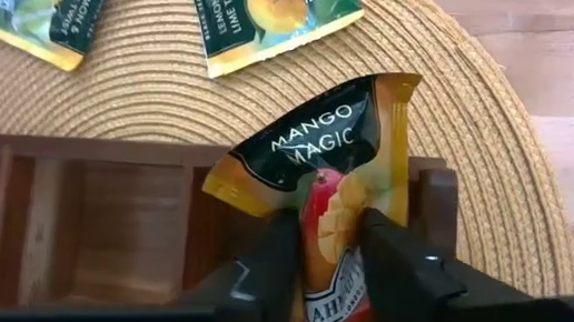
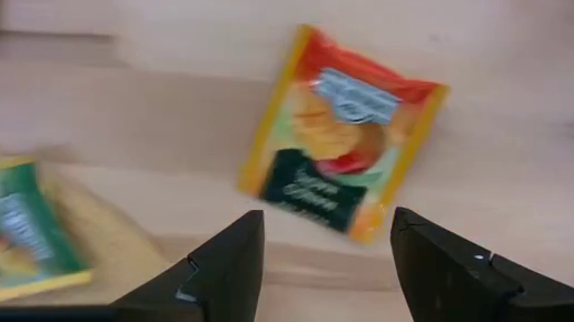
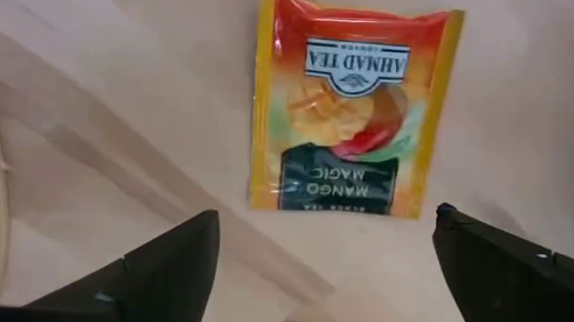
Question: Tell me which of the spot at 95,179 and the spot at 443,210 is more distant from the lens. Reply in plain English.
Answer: Probably the spot at 95,179.

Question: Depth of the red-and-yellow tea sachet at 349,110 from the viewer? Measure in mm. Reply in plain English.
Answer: Looks like 123 millimetres.

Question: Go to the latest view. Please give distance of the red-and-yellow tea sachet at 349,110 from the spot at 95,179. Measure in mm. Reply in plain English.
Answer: About 94 millimetres apart.

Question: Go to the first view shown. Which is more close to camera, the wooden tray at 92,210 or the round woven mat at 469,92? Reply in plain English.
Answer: That's the round woven mat.

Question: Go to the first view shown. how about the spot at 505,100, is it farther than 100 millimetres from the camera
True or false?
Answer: true

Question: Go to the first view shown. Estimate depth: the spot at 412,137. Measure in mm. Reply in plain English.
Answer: Close to 154 millimetres.

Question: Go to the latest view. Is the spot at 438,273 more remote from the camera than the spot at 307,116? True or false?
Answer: true

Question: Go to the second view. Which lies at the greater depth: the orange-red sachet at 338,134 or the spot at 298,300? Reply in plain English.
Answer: The spot at 298,300, by depth.

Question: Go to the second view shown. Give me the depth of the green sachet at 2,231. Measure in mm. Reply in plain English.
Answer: 165 millimetres.

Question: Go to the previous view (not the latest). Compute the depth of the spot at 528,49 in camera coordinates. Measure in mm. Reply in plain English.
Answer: 142 millimetres or so.

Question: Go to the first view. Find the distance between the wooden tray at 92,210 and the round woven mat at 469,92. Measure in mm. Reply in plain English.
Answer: About 179 millimetres, straight-line.

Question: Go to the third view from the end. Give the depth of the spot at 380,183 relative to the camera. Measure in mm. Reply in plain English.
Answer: 101 millimetres.

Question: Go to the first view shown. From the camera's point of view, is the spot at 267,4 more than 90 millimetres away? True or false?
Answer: true

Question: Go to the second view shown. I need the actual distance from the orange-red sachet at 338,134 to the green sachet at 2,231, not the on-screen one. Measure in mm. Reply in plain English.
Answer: roughly 156 millimetres

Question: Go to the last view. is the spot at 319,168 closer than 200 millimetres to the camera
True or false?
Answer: true

